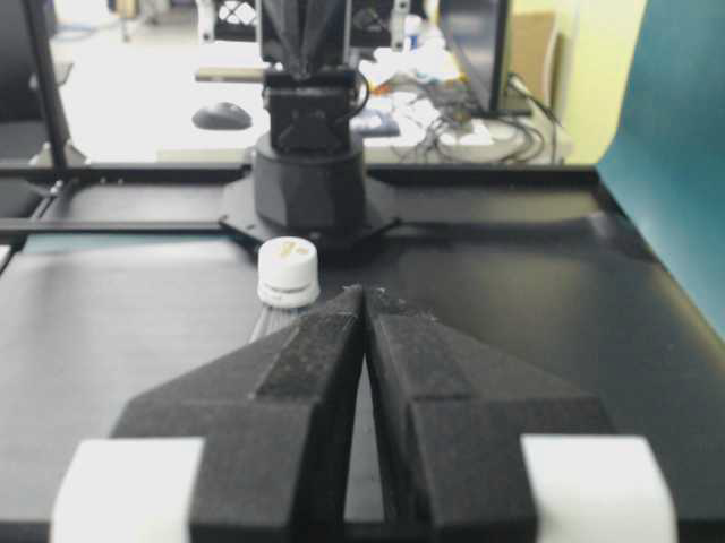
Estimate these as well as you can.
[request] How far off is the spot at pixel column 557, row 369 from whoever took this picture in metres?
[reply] 0.581
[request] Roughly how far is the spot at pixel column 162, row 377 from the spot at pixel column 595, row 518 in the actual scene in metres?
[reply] 0.528
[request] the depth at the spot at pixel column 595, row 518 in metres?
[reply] 0.072
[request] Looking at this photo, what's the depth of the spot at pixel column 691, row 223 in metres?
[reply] 0.685
